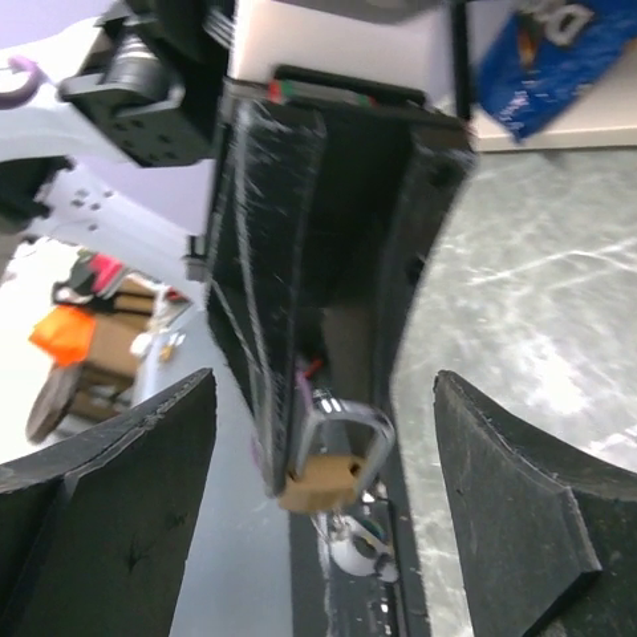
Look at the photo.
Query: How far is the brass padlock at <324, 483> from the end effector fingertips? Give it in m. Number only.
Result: 0.048
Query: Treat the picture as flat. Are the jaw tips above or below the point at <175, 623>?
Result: above
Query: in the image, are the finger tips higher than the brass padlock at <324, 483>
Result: yes
